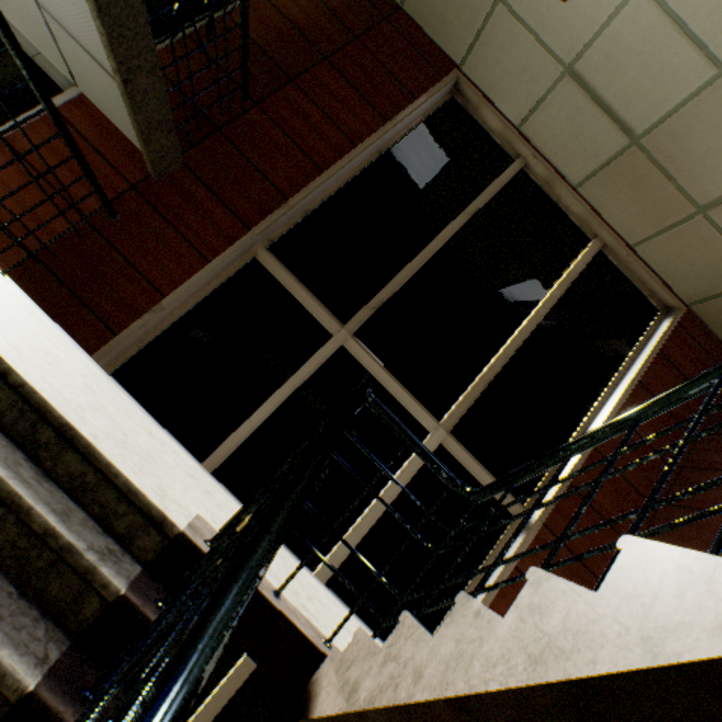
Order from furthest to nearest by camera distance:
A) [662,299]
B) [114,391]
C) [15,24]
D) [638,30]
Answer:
1. [662,299]
2. [15,24]
3. [638,30]
4. [114,391]

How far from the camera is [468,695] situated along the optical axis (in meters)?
1.33

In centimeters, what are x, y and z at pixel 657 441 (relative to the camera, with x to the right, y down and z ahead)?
(333, 89, 525)

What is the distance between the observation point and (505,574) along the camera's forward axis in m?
4.63

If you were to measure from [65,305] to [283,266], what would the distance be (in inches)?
73.5

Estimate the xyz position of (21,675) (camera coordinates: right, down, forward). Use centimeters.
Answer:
(-81, 75, 129)

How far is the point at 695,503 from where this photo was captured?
4.75 metres

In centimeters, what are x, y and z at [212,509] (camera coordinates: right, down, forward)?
(-82, 82, 284)

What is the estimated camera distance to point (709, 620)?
0.94 meters

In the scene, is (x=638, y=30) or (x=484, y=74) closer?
(x=638, y=30)

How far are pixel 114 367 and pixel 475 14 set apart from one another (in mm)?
5065

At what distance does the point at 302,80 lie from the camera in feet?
16.5

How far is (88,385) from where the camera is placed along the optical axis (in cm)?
291

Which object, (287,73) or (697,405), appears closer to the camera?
(287,73)

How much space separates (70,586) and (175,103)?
14.9ft

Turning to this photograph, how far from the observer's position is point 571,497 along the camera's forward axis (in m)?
4.92

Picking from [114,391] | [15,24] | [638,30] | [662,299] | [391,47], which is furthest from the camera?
[662,299]

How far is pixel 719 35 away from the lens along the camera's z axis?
350cm

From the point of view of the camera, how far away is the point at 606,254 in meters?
5.72

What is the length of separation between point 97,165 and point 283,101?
1.89 m

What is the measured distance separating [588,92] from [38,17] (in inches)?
194

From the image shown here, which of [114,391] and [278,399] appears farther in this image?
[278,399]

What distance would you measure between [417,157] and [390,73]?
100cm
